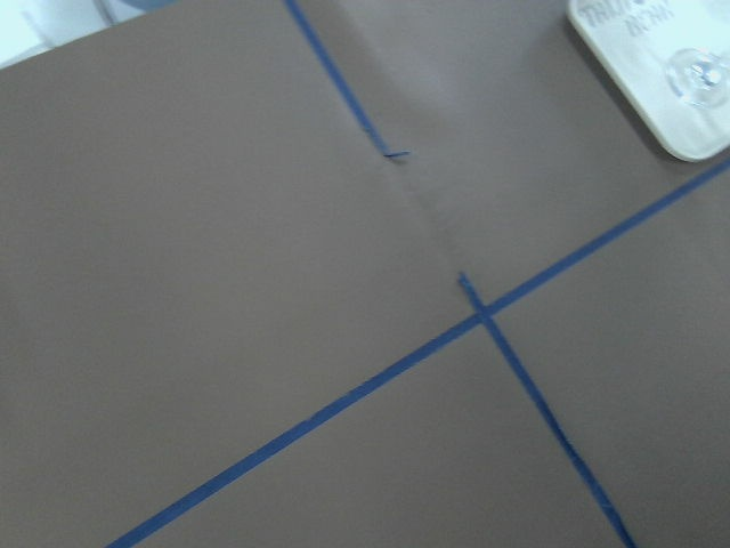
<question>Distance of point (216,175) from the lens?
(A) 85.0 cm
(B) 44.5 cm
(C) 23.2 cm
(D) 12.2 cm</question>
<answer>B</answer>
<question>What's the depth to point (370,225)?
(A) 77.2 cm
(B) 45.1 cm
(C) 226.4 cm
(D) 132.2 cm</question>
<answer>B</answer>
<question>Let me know the depth of point (55,378).
(A) 38.9 cm
(B) 26.0 cm</question>
<answer>A</answer>
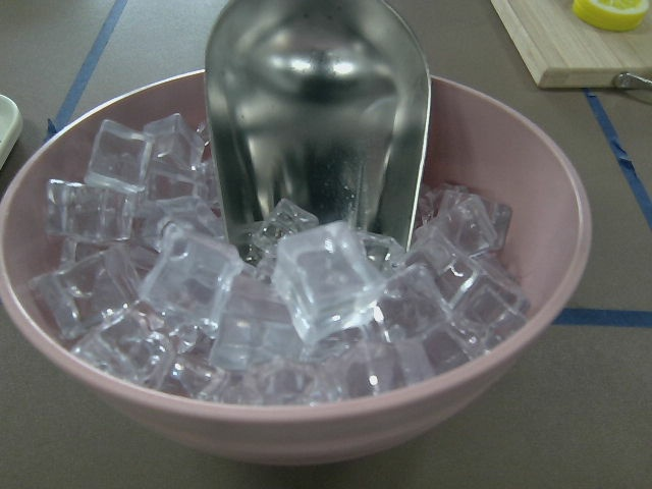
<question>Distance of point (162,462) from the lens?
(A) 38.8 cm
(B) 72.5 cm
(C) 135.6 cm
(D) 20.8 cm</question>
<answer>D</answer>
<question>What's the depth to point (492,46)?
(A) 76.4 cm
(B) 141.8 cm
(C) 263.1 cm
(D) 41.2 cm</question>
<answer>D</answer>
<question>Let me know the depth of point (100,343).
(A) 32.4 cm
(B) 15.7 cm
(C) 46.6 cm
(D) 22.6 cm</question>
<answer>B</answer>
